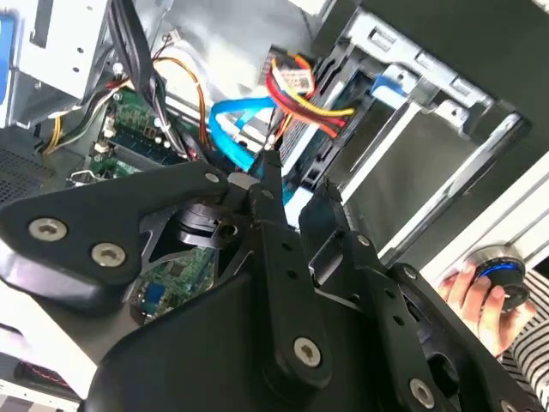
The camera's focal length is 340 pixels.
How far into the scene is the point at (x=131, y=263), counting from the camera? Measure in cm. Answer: Somewhere near 6.7 cm.
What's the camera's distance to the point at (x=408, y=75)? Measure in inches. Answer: About 6.5 in.
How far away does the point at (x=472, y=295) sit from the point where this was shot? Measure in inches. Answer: I'd estimate 15.9 in.
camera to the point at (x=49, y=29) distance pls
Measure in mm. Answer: It's about 157 mm away.
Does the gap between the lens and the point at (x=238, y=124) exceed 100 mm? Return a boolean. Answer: true
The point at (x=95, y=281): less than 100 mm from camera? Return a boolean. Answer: true
